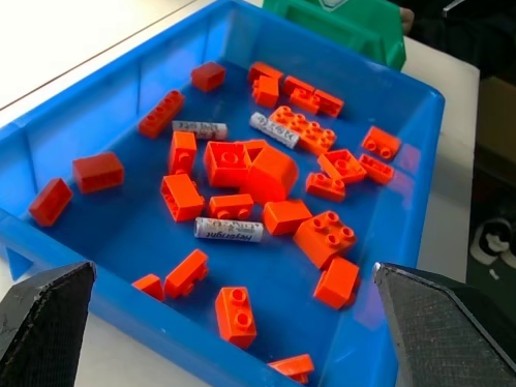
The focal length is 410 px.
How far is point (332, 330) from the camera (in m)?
0.245
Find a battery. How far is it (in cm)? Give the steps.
Position in the image: (206, 228)
Endpoints: (194, 227), (262, 233)
Span in pixels = sqrt((262 - 194)^2 + (233 - 227)^2) = 68 px
Real span ≈ 4.5 cm
Depth = focal length * real span / span in pixels = 410 * 4.5 / 68 = 27.1 cm
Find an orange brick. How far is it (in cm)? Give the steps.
Position in the image: (284, 216)
Endpoints: (262, 220), (310, 214)
Span in pixels = sqrt((310 - 262)^2 + (220 - 214)^2) = 48 px
Real span ≈ 3.3 cm
Depth = focal length * real span / span in pixels = 410 * 3.3 / 48 = 28.2 cm
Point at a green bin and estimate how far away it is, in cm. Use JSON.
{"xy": [365, 18], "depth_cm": 45.6}
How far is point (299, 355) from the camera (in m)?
0.230
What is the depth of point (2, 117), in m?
0.291
